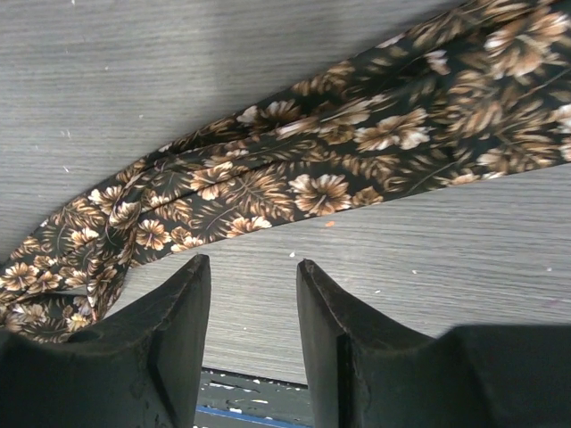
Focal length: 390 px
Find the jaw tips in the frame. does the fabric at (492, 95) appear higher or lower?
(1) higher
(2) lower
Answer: (1)
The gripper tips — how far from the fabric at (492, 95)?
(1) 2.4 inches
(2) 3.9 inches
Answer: (2)
